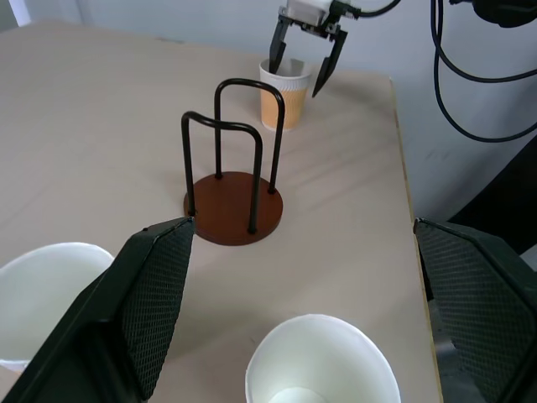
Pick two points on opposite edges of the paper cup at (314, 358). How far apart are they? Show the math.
Physical span ≈ 6.8 cm
Endpoints: (252, 358), (384, 358)
Span in pixels = 384 - 252 = 132 px
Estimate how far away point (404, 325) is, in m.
0.26
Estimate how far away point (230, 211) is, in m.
0.32
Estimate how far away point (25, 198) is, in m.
0.32
